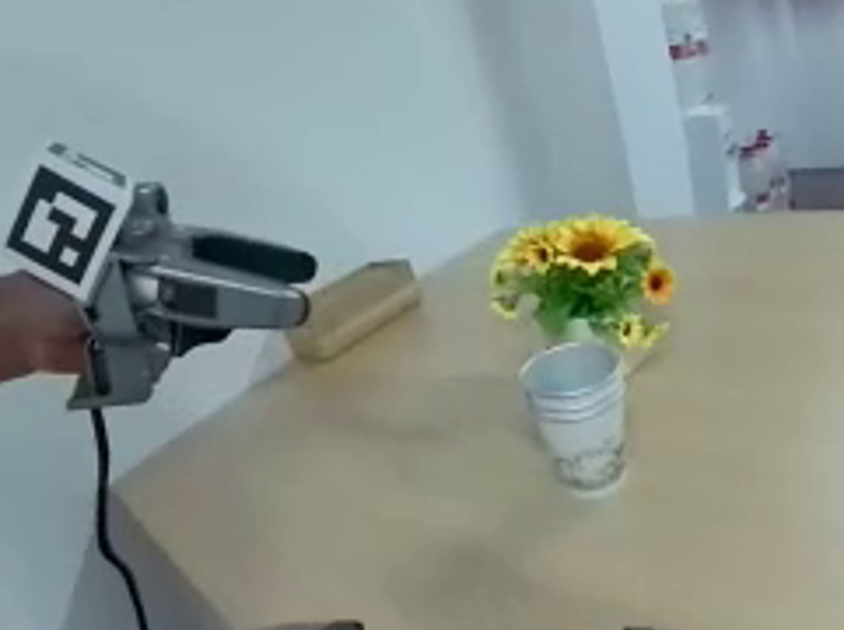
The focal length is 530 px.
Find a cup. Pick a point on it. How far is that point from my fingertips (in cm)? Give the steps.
Where the fingertips would meet: pixel (451, 623), depth ≈ 10.7 cm
Cup: pixel (579, 414), depth ≈ 37.1 cm
Forward = object depth - fingertip depth = 37.1 - 10.7 = 26.4 cm
Right of the fingertips ≈ 7.5 cm
Down from the fingertips ≈ -2.5 cm
Total distance = sqrt(forward^2 + right^2 + down^2) = sqrt(26.4^2 + 7.5^2 + (-2.5)^2) = 27.6 cm
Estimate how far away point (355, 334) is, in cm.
85.1
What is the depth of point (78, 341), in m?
0.283
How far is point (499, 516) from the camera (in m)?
0.425
